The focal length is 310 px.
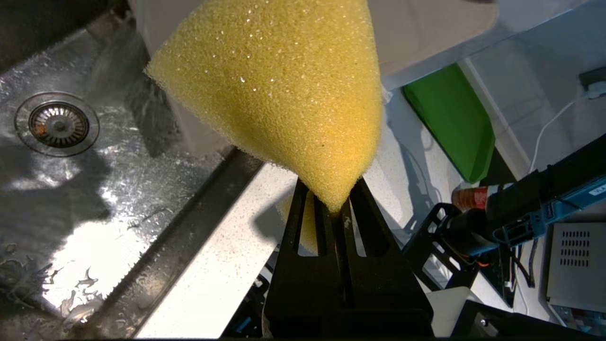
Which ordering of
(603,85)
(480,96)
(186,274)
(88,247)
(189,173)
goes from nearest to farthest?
(186,274), (88,247), (189,173), (603,85), (480,96)

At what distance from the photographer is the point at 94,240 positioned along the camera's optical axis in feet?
1.782

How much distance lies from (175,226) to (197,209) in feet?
0.173

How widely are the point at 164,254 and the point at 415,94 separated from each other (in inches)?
27.68

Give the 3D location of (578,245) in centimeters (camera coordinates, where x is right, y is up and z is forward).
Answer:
(96.2, -24.7, 106.1)

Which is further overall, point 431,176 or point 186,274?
point 431,176

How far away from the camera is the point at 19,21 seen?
0.449 m

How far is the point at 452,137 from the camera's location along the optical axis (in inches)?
34.32

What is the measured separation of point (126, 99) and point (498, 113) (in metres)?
1.074

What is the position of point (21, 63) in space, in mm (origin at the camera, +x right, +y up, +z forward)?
(-477, 188, 518)

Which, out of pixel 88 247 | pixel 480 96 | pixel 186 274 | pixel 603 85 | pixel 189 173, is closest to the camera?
pixel 186 274

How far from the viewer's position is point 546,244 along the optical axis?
3.712 feet

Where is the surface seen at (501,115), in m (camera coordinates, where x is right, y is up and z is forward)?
(0.658, 0.197, 1.009)

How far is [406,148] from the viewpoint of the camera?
2.569 feet

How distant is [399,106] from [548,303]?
2.898 ft

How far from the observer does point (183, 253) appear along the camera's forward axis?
604mm

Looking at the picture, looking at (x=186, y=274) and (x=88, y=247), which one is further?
(x=88, y=247)

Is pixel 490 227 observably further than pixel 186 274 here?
Yes

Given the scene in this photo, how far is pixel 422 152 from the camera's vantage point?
0.807 meters

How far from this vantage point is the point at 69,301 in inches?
19.99

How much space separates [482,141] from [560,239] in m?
0.534

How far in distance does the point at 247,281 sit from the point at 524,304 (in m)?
0.963

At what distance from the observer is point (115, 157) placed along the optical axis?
1.914ft
